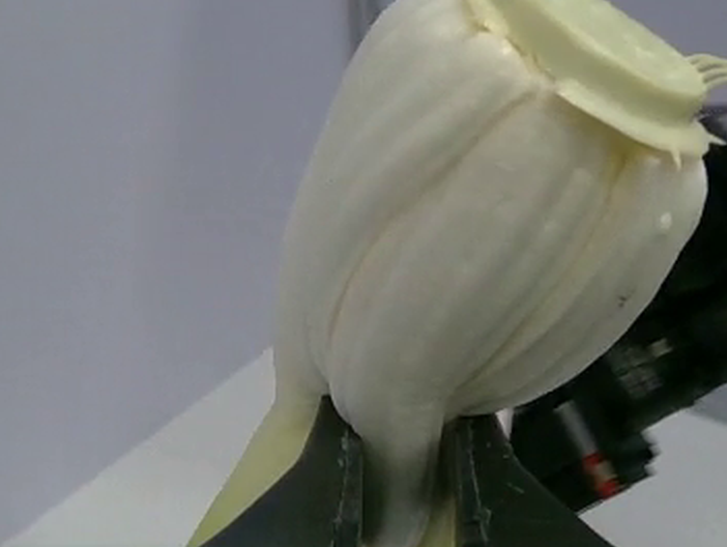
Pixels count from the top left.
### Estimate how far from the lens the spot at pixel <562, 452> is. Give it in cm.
Roughly 39.2 centimetres.

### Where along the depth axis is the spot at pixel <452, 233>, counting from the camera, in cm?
Roughly 10.0 centimetres.

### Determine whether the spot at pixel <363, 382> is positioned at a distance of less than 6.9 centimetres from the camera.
No.

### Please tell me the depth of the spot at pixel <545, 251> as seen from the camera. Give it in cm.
Roughly 9.9 centimetres.

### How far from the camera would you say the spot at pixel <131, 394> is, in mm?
Roughly 848 millimetres.

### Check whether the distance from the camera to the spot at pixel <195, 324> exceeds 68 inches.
No.

